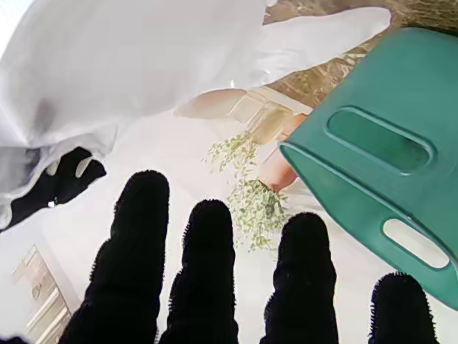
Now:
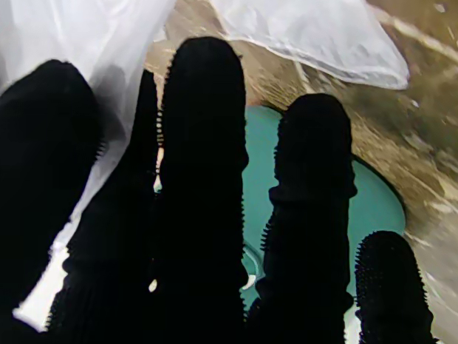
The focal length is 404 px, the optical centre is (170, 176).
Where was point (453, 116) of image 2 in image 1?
out of view
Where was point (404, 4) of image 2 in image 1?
out of view
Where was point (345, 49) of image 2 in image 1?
out of view
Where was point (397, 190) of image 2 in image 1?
out of view
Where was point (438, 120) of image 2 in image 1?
out of view
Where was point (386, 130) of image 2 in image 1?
out of view
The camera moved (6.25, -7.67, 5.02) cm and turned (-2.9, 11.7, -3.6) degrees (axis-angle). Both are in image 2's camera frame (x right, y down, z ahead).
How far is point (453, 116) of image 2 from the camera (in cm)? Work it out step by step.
In image 1: out of view, so can't triangulate
Depth ≈ 16.8 cm
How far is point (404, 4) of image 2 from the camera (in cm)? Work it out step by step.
In image 1: out of view, so can't triangulate
Depth ≈ 14.4 cm
